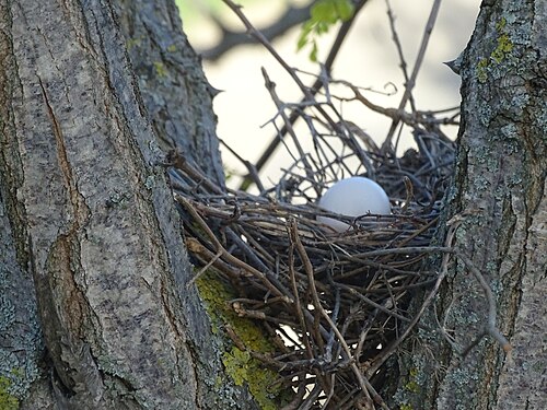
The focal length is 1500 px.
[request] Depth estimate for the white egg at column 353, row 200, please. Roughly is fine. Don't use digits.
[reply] sixty-five centimetres
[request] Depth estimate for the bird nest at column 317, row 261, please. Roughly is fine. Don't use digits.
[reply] fifty-nine centimetres
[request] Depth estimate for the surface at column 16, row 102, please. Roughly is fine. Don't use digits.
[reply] forty-eight centimetres
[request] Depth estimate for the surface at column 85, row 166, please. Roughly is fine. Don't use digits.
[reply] forty-nine centimetres
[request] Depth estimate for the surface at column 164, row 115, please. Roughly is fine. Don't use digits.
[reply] sixty-eight centimetres
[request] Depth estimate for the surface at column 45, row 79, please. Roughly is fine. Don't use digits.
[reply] forty-eight centimetres
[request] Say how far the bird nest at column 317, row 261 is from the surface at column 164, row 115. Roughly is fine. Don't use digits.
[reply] thirteen centimetres
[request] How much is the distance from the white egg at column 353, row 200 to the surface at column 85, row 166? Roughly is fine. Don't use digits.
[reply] nineteen centimetres
